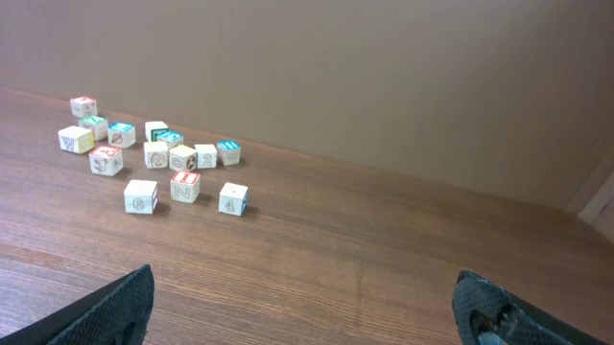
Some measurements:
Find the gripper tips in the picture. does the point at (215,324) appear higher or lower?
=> lower
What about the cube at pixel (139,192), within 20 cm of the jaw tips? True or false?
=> false
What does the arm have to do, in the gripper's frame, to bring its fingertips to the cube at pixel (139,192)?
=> left by 19.5 cm, then down by 10.2 cm, then forward by 24.7 cm
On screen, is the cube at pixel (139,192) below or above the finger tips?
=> above
